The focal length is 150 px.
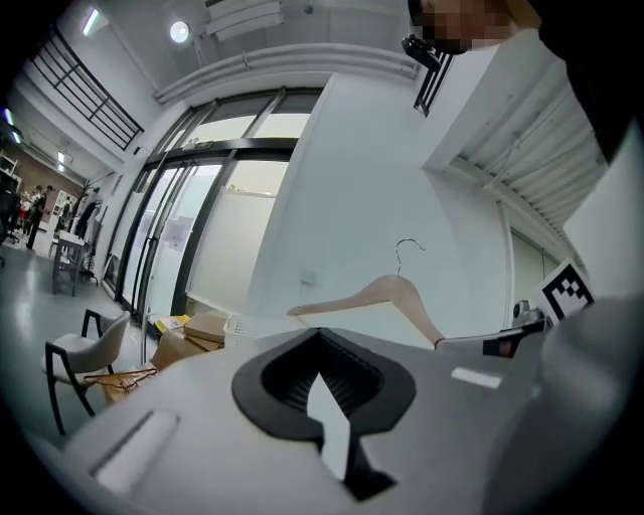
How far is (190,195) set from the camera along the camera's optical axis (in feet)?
5.09

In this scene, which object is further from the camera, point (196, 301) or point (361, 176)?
point (196, 301)

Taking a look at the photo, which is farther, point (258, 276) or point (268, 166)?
point (268, 166)

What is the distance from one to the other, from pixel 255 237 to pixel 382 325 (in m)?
1.33

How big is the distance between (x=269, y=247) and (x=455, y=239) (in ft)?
4.87

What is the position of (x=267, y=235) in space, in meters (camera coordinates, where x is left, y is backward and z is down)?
(0.372, -1.028, -0.147)

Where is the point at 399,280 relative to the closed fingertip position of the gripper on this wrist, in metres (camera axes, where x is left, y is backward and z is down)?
(-0.118, -0.113, -0.016)

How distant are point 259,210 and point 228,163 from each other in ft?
2.80

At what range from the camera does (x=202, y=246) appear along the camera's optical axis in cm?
144.1

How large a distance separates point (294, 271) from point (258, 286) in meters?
0.26

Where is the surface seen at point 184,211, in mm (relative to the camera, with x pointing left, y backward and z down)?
(1707, -1498, -569)

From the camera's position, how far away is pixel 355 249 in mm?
1011

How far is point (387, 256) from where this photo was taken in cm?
99.9

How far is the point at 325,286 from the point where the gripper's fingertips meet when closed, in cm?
86.6

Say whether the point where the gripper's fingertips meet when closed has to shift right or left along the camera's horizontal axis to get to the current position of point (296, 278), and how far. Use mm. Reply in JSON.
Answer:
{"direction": "left", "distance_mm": 164}

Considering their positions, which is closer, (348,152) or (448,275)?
(448,275)

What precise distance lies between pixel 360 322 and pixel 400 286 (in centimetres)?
75.1

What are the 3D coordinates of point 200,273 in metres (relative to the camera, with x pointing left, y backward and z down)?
(1.286, -1.388, 0.177)

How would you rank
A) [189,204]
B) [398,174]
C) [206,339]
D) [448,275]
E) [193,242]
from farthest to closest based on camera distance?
1. [189,204]
2. [193,242]
3. [398,174]
4. [448,275]
5. [206,339]

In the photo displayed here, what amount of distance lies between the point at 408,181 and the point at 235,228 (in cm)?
171.2

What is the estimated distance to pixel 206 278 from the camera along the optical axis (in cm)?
137.4

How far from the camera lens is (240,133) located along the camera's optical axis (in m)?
1.81

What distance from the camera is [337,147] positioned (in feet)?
3.99

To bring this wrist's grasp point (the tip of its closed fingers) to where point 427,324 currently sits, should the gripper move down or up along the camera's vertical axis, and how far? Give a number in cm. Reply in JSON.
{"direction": "down", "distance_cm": 3.8}

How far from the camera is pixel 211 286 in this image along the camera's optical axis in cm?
135.6

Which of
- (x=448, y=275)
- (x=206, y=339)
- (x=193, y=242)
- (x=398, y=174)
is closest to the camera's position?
(x=206, y=339)

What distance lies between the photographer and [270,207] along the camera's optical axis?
1.48 m
